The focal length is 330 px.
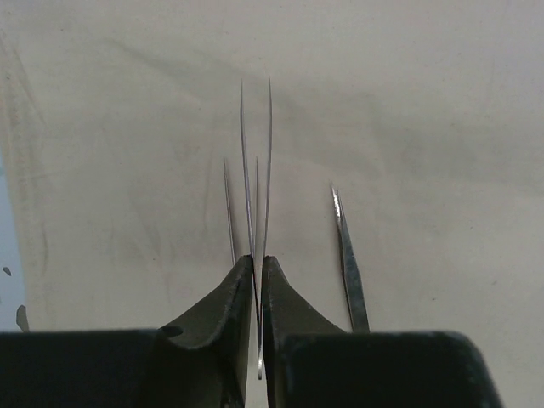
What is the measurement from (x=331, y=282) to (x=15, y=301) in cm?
19.7

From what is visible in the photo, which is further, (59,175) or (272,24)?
(59,175)

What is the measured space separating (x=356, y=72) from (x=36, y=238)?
0.675ft

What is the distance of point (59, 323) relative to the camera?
0.685ft

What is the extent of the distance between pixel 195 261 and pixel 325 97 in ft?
0.391

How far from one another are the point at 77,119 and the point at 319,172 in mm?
135

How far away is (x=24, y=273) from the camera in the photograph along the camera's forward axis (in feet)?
0.659

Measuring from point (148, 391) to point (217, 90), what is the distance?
6.49 inches

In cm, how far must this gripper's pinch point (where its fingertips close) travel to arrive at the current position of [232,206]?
5.1

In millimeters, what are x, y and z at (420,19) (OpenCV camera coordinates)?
(72, -94, 164)

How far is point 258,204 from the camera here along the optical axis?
0.619 ft

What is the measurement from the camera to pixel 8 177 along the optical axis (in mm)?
187

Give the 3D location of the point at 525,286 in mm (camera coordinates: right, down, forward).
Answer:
(150, 48, 198)

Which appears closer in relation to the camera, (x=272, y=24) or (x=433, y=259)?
(x=272, y=24)

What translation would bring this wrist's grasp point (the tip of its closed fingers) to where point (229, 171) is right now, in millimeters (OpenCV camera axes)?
(-19, -44, 36)

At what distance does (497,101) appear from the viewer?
0.173m

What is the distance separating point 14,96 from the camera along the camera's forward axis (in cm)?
17.6

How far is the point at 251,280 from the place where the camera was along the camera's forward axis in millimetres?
115

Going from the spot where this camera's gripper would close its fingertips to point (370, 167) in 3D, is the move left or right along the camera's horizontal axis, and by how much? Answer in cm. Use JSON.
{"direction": "right", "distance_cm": 5.9}

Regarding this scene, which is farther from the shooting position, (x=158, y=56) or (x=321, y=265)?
(x=321, y=265)

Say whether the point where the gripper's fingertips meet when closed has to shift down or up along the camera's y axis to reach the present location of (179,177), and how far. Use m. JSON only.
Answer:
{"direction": "up", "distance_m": 0.041}

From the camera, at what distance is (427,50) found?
16.8 cm

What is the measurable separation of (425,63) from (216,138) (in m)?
0.116

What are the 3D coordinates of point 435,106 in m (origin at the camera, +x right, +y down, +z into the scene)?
(0.084, -0.053, 0.174)

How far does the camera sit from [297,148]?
0.181 metres
